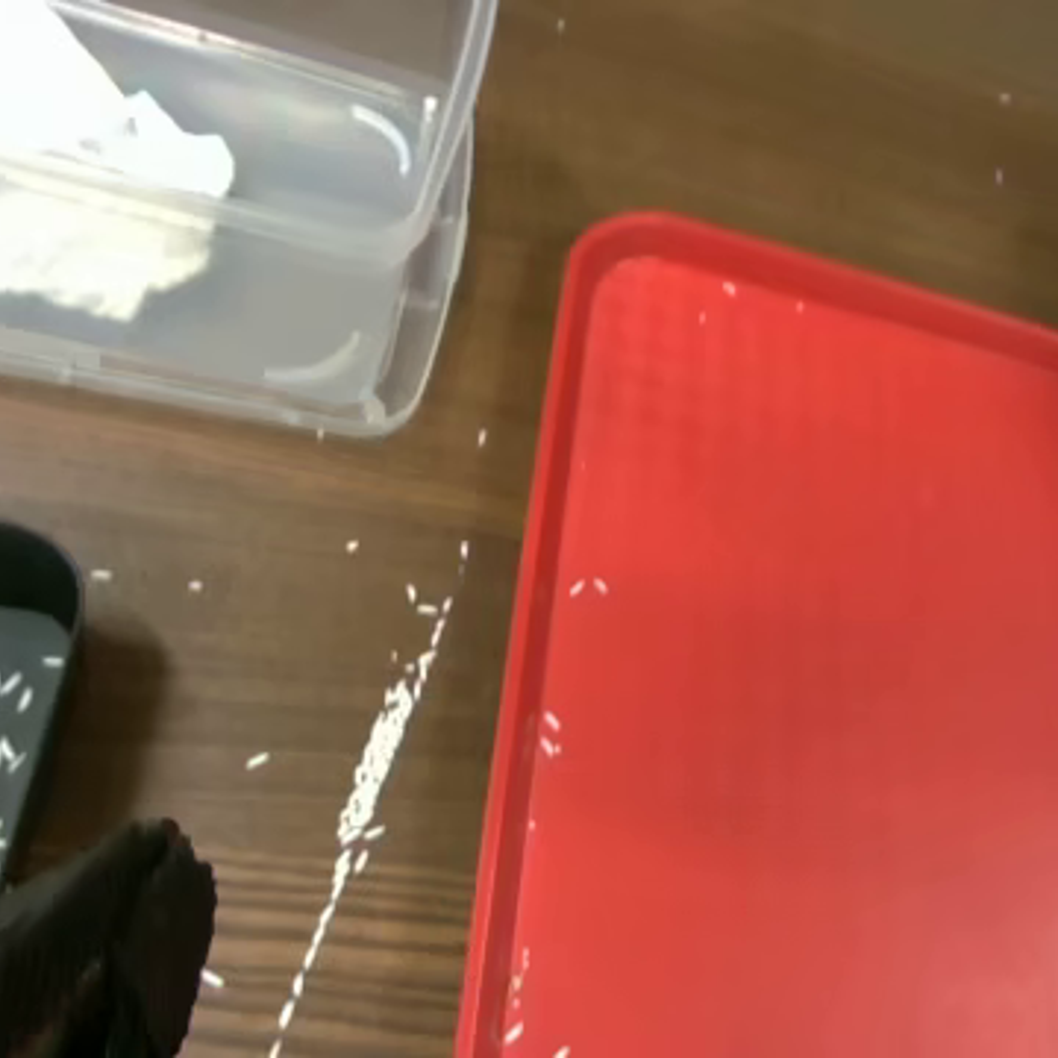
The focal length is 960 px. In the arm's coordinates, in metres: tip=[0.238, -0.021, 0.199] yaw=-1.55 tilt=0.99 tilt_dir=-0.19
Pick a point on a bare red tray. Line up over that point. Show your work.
Bare red tray: at (862, 709)
Where the gripper would land: (431, 987)
Error right in the picture ≈ 0.148 m
Error up in the picture ≈ 0.100 m
Picture right, in the arm's axes = (cos(yaw), sin(yaw)) = (cos(-1.55), sin(-1.55)) = (0.021, -1.000)
Picture up, in the arm's axes = (-sin(yaw), cos(yaw)) = (1.000, 0.021)
Move = error right × picture right + error up × picture up = 0.148 × (0.021, -1.000) + 0.100 × (1.000, 0.021) = (0.103, -0.146) m
New position = tip + move = (0.238, -0.021) + (0.103, -0.146) = (0.341, -0.167) m
Length of the move = √(0.103² + (-0.146)²) = 0.179 m
Lined up before moving (within 0.02 m)? 0.179 ≥ 0.02, so no
